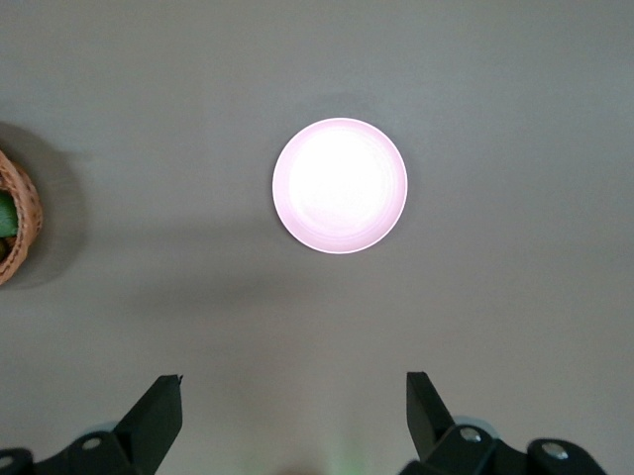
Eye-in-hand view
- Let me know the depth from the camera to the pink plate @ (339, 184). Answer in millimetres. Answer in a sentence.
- The pink plate @ (339, 184) has a depth from the camera of 573 millimetres.
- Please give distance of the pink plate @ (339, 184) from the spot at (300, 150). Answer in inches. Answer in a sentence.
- The pink plate @ (339, 184) and the spot at (300, 150) sit about 3.0 inches from each other.
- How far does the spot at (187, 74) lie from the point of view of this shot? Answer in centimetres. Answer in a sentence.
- The spot at (187, 74) lies at roughly 54.5 centimetres from the camera.
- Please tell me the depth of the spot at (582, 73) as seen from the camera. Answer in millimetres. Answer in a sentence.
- The range from the camera to the spot at (582, 73) is 565 millimetres.
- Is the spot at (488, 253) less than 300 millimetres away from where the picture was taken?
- No.
